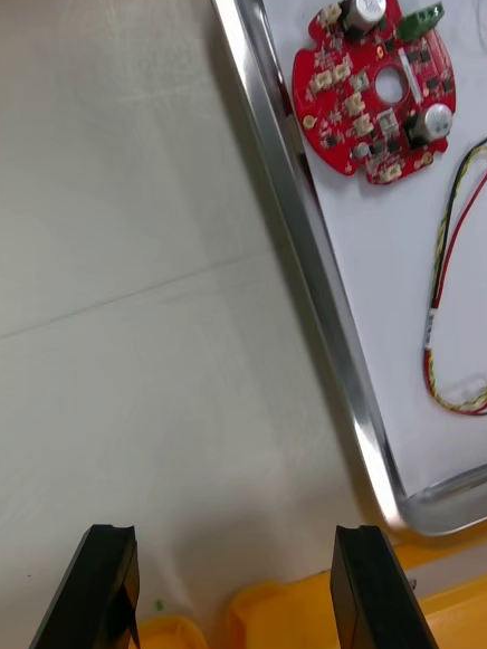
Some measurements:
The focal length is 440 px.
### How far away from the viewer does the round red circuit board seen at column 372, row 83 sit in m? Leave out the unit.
0.226

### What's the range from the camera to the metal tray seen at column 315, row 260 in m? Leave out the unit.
0.237

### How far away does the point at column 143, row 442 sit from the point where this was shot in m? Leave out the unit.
0.255

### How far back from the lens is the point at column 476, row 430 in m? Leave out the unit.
0.276

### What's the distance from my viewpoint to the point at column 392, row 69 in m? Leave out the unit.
0.231

